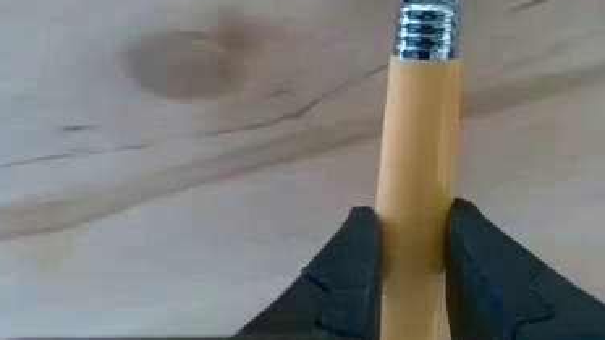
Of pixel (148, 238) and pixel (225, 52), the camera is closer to pixel (225, 52).
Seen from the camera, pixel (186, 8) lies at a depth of 12 centimetres.
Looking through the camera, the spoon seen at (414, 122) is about 10 centimetres away.
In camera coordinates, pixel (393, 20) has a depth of 12 centimetres.
